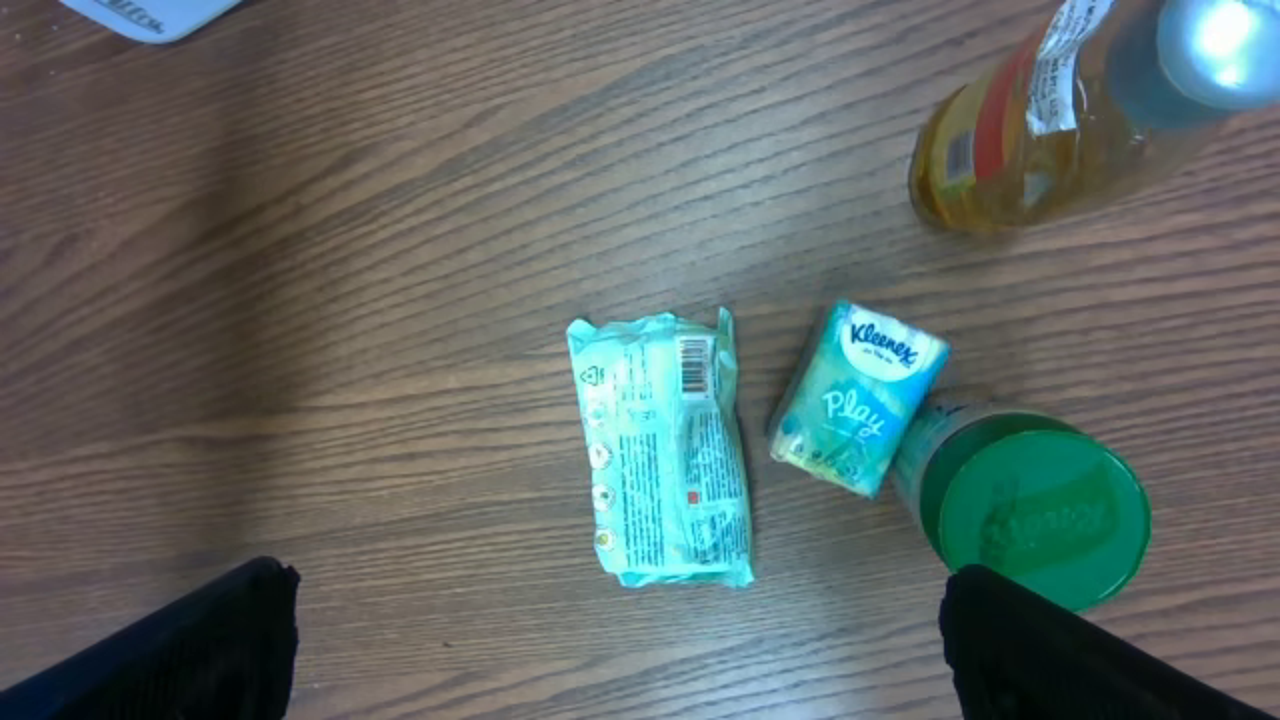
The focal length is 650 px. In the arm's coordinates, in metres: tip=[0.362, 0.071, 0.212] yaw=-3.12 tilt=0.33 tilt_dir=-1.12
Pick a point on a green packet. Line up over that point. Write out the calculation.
Green packet: at (655, 363)
Where the gripper would land: (698, 380)
Error right in the image ≈ -0.020 m
Error up in the image ≈ 0.007 m
Image right, in the arm's axes = (cos(yaw), sin(yaw)) = (cos(-3.12), sin(-3.12)) = (-1.000, -0.022)
Image up, in the arm's axes = (-sin(yaw), cos(yaw)) = (0.022, -1.000)
Move = error right * image right + error up * image up = -0.020 * (-1.000, -0.022) + 0.007 * (0.022, -1.000) = (0.020, -0.007) m
Target = tip + move = (0.362, 0.071) + (0.020, -0.007) = (0.382, 0.064) m
Length of the move = sqrt(0.020^2 + (-0.007)^2) = 0.021 m
Lined up before moving (within 0.02 m)? 0.021 >= 0.02, so no
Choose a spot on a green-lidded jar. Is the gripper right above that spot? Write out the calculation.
Green-lidded jar: at (1025, 499)
Where the gripper would land: (698, 380)
Error right in the image ≈ 0.111 m
Error up in the image ≈ -0.025 m
Image right, in the arm's axes = (cos(yaw), sin(yaw)) = (cos(-3.12), sin(-3.12)) = (-1.000, -0.022)
Image up, in the arm's axes = (-sin(yaw), cos(yaw)) = (0.022, -1.000)
Move = error right * image right + error up * image up = 0.111 * (-1.000, -0.022) + (-0.025) * (0.022, -1.000) = (-0.112, 0.023) m
Target = tip + move = (0.362, 0.071) + (-0.112, 0.023) = (0.250, 0.094) m
Length of the move = sqrt((-0.112)^2 + 0.023^2) = 0.114 m
Lined up (within 0.02 m)? 0.114 >= 0.02, so no
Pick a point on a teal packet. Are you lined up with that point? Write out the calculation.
Teal packet: at (873, 361)
Where the gripper would land: (698, 380)
Error right in the image ≈ 0.072 m
Error up in the image ≈ 0.012 m
Image right, in the arm's axes = (cos(yaw), sin(yaw)) = (cos(-3.12), sin(-3.12)) = (-1.000, -0.022)
Image up, in the arm's axes = (-sin(yaw), cos(yaw)) = (0.022, -1.000)
Move = error right * image right + error up * image up = 0.072 * (-1.000, -0.022) + 0.012 * (0.022, -1.000) = (-0.072, -0.014) m
Target = tip + move = (0.362, 0.071) + (-0.072, -0.014) = (0.290, 0.057) m
Length of the move = sqrt((-0.072)^2 + (-0.014)^2) = 0.073 m
Lined up (within 0.02 m)? 0.073 >= 0.02, so no
